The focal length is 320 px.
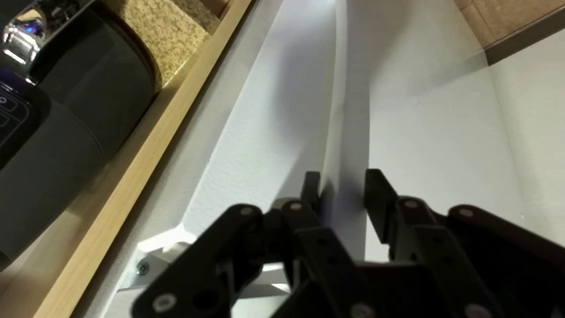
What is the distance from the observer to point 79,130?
374 millimetres

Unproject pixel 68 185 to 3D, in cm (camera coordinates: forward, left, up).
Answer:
(38.1, 25.4, -3.1)

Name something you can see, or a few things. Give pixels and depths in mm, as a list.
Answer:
- long curved white handle [341,146]: 175 mm

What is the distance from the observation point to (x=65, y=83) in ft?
1.200

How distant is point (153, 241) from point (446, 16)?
928mm

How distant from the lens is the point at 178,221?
175mm

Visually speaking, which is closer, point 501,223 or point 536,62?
point 501,223

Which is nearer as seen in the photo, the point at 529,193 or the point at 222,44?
the point at 222,44

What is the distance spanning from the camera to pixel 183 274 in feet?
0.291

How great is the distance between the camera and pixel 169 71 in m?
0.499

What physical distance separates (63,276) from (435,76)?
1.993 ft

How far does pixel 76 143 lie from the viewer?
37.3cm

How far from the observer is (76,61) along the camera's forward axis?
0.381 meters

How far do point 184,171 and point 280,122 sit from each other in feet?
0.251

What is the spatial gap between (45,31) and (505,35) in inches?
49.15

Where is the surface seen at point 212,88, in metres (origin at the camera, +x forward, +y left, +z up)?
(0.315, 0.070, 0.069)

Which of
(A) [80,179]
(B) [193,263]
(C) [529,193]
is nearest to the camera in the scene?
(B) [193,263]

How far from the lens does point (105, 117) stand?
0.405 m
